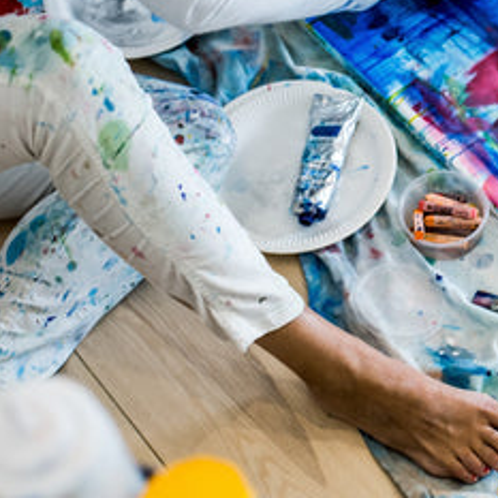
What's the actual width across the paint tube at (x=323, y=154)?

Best guess: 0.05 meters.

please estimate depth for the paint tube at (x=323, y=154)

That's 1.76 meters.

